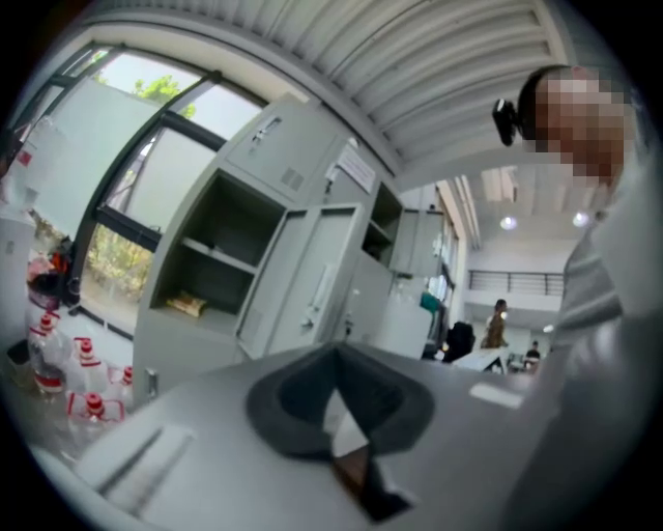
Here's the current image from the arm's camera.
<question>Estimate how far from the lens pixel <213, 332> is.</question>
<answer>Approximately 0.342 m.</answer>
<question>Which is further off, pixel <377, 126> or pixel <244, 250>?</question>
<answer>Pixel <377, 126>.</answer>
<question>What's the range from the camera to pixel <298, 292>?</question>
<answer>Approximately 0.338 m.</answer>
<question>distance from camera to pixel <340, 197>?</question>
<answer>Approximately 0.594 m.</answer>
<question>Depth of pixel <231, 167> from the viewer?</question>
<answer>Approximately 0.358 m.</answer>
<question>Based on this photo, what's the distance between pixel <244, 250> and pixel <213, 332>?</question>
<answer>Approximately 0.482 m.</answer>
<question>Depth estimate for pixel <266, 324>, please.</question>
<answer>Approximately 0.332 m.</answer>
